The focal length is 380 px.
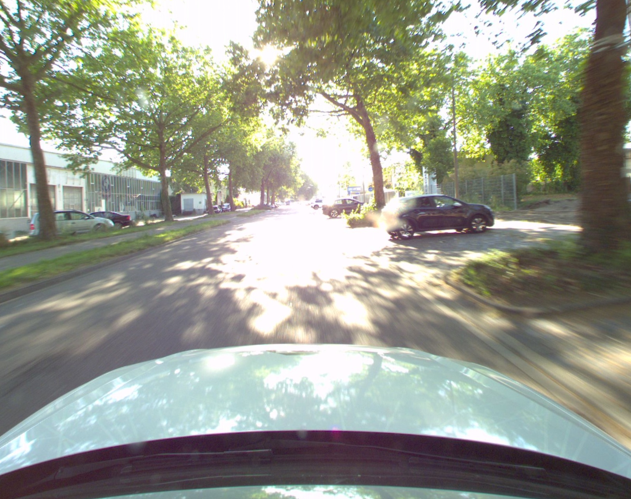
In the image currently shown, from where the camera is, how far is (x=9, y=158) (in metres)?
30.5

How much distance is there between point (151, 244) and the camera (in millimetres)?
13947

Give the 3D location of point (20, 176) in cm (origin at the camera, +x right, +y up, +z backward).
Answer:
(-2695, 650, -3242)

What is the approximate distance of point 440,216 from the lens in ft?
43.9

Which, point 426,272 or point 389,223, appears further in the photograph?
point 389,223

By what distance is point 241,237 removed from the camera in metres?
16.1

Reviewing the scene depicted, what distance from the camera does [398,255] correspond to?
9847 millimetres

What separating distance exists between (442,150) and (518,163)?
11502 millimetres

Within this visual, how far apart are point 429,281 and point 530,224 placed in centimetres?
976

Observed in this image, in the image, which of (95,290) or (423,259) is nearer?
(95,290)

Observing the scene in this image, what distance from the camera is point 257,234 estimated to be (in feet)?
56.3

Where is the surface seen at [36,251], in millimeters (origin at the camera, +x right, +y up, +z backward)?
(-9073, -65, -11874)

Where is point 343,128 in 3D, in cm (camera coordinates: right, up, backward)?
(181, 814, -2505)

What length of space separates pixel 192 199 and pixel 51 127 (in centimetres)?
4509

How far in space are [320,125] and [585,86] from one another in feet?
63.0

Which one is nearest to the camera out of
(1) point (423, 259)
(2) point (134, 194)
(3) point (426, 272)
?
(3) point (426, 272)

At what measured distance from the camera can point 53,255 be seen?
10037 mm

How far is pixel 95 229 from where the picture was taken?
19580mm

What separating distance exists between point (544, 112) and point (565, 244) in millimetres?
47973

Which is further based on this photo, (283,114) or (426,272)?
(283,114)

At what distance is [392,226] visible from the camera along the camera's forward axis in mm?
13505

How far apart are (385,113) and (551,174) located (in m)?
43.6

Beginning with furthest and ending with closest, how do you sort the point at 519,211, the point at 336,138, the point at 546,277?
the point at 336,138 → the point at 519,211 → the point at 546,277
